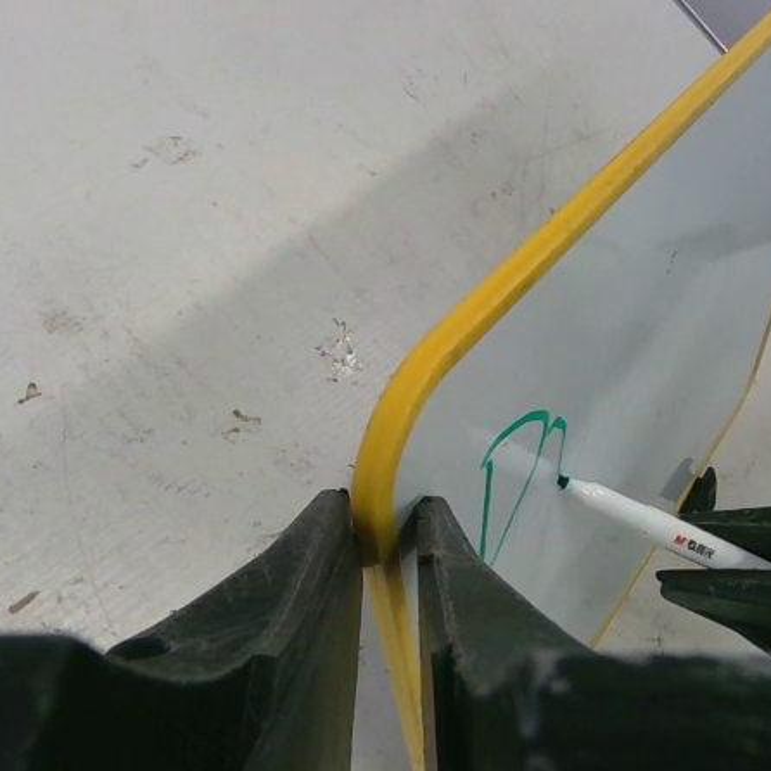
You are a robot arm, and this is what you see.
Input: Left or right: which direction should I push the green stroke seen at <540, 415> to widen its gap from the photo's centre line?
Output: right
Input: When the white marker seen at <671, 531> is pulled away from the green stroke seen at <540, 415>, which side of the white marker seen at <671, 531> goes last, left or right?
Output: left
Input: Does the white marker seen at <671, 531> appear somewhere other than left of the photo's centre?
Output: yes
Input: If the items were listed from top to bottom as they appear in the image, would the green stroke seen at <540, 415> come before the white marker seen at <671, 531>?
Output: yes
